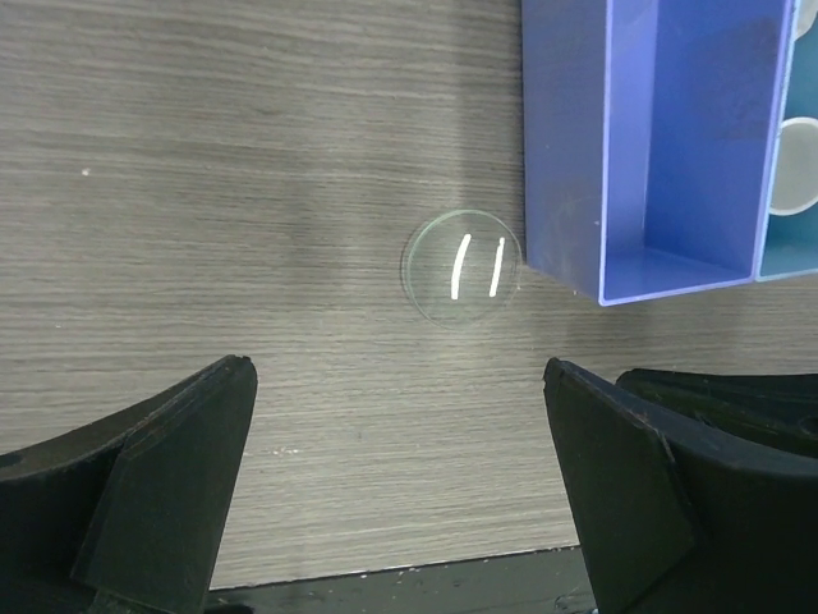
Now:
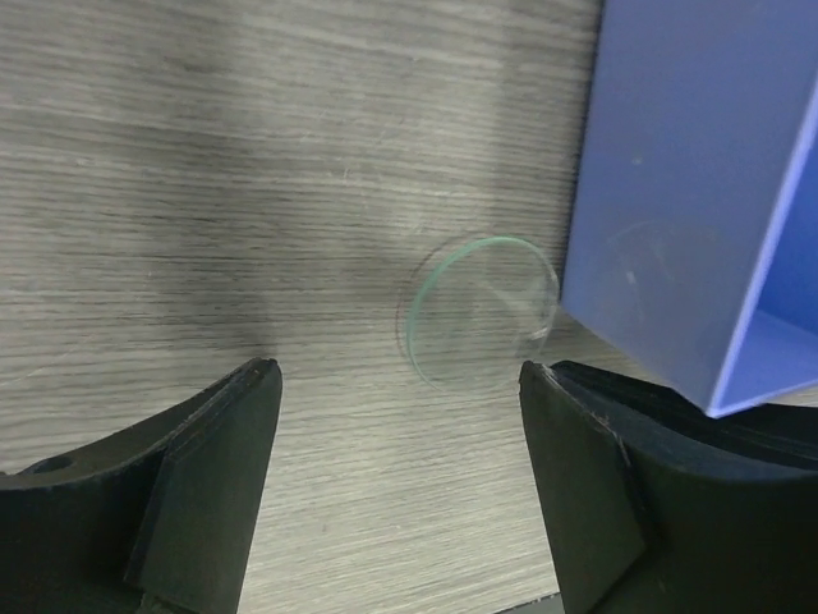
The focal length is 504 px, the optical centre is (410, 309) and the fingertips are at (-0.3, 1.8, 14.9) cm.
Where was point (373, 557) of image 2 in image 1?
[399, 470]
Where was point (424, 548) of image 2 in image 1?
[442, 469]
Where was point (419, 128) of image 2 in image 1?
[404, 140]
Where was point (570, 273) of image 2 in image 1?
[529, 239]
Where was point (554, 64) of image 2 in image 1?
[492, 93]
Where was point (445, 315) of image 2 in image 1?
[435, 268]
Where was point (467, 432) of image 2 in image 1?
[465, 367]
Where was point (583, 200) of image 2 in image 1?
[528, 182]
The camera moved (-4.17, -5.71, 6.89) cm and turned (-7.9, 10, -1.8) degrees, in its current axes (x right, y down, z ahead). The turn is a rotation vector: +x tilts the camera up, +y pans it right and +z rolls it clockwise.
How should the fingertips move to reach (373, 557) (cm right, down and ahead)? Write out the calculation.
In image 1: (399, 470)
Lens distortion: small
Corrected for the turn = (399, 470) rotated by (7.9, -10, 1.8) degrees = (308, 397)
Shift in y = 397 - 557 = -160 px
Pixels from centre = 397 - 309 = 88 px
Depth = (focal length * move down - pixels from centre * move ahead) / shift = (504 * (-5.71) - 88 * 6.89) / (-160) = (-2877.84 - 606.32) / (-160) = -3484.16 / (-160) = 21.8 cm
Right of the camera = (x - centre x) * depth / focal length = (373 - 410) * 21.8 / 504 = -1.6 cm
Down from the camera = (y - centre y) * depth / focal length = (557 - 309) * 21.8 / 504 = 10.7 cm
Offset = (right, down, depth) - fingertips = (-1.6, 10.7, 21.8) - (-0.3, 1.8, 14.9) = (-1.3, 8.9, 6.9) cm
Between the fingers? no
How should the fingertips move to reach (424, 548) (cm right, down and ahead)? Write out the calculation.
In image 1: (442, 469)
Lens distortion: small
Corrected for the turn = (442, 469) rotated by (7.9, -10, 1.8) degrees = (350, 395)
Shift in y = 395 - 548 = -153 px
Pixels from centre = 395 - 309 = 86 px
Depth = (focal length * move down - pixels from centre * move ahead) / shift = (504 * (-5.71) - 86 * 6.89) / (-153) = (-2877.84 - 592.54) / (-153) = -3470.38 / (-153) = 22.7 cm
Right of the camera = (x - centre x) * depth / focal length = (424 - 410) * 22.7 / 504 = 0.6 cm
Down from the camera = (y - centre y) * depth / focal length = (548 - 309) * 22.7 / 504 = 10.8 cm
Offset = (right, down, depth) - fingertips = (0.6, 10.8, 22.7) - (-0.3, 1.8, 14.9) = (0.9, 9.0, 7.8) cm
Between the fingers? no
